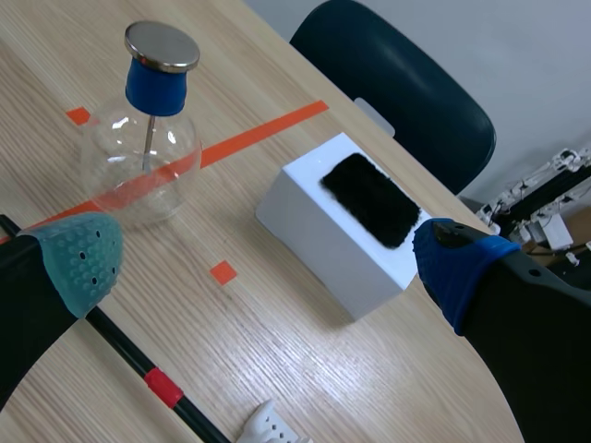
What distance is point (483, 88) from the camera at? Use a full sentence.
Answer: The estimated depth of point (483, 88) from the camera is 133.2 cm.
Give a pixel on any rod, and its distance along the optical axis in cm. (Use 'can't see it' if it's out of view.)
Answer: (139, 365), 24.1 cm
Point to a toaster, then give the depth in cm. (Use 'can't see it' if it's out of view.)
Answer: can't see it
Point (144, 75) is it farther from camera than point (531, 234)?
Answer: no
